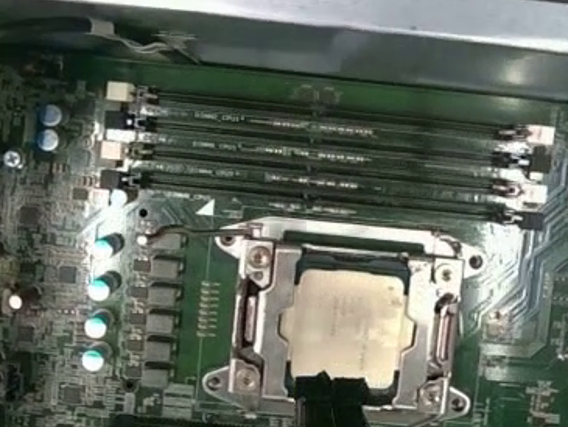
For this image, determine the depth of the cpu. (Unit: millimetres) Answer: 233 mm.
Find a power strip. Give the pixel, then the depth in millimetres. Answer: No power strip in view.
